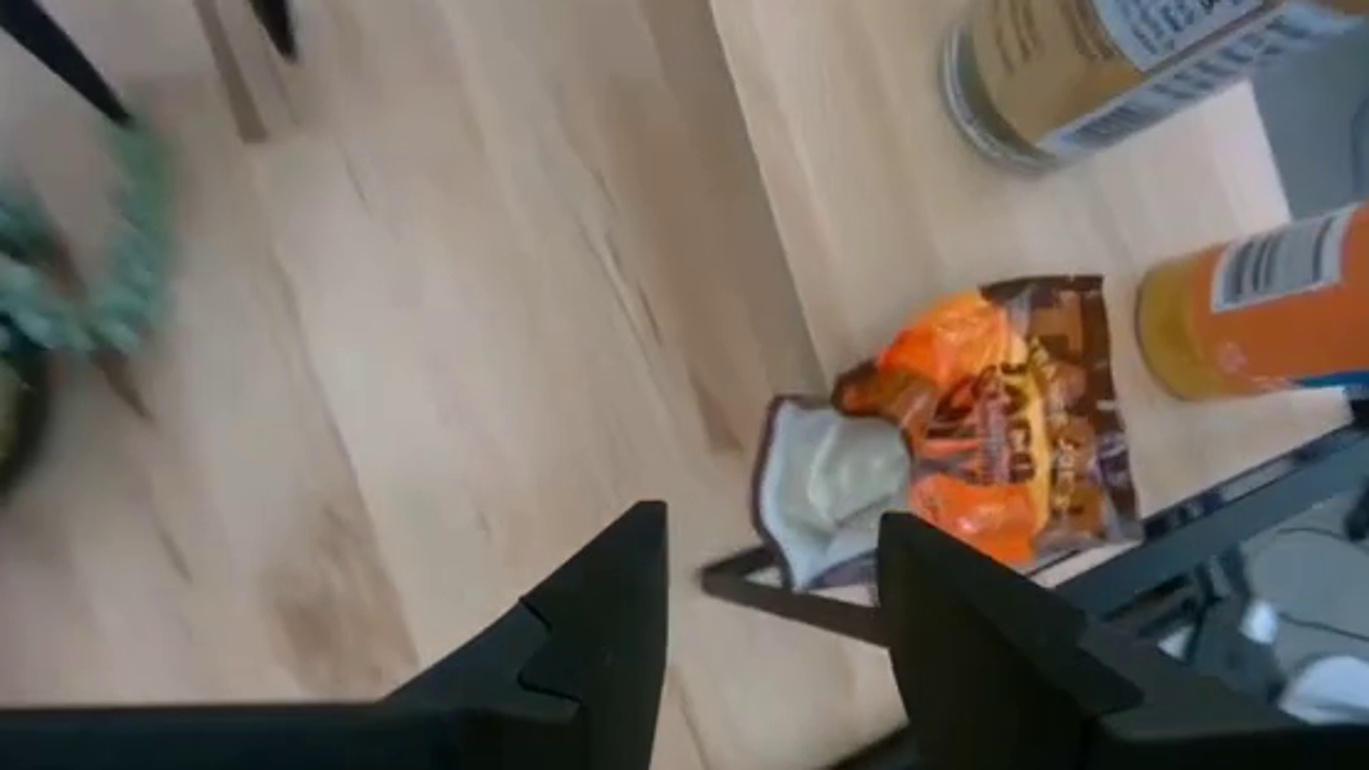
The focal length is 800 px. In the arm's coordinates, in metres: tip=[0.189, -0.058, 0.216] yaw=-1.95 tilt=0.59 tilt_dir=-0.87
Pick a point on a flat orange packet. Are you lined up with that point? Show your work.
Flat orange packet: pixel (973, 450)
Going straight down, the gripper lands at: (562, 531)
Error right in the picture ≈ 0.077 m
Error up in the picture ≈ 0.020 m
Picture right, in the arm's axes = (cos(yaw), sin(yaw)) = (cos(-1.95), sin(-1.95)) = (-0.370, -0.929)
Picture up, in the arm's axes = (-sin(yaw), cos(yaw)) = (0.929, -0.370)
Move = error right · picture right + error up · picture up = 0.077 · (-0.370, -0.929) + 0.020 · (0.929, -0.370) = (-0.010, -0.079) m
Goal = tip + move = (0.189, -0.058) + (-0.010, -0.079) = (0.179, -0.137) m
Length of the move = √((-0.010)² + (-0.079)²) = 0.080 m
Lined up (within 0.02 m)? 0.080 ≥ 0.02, so no
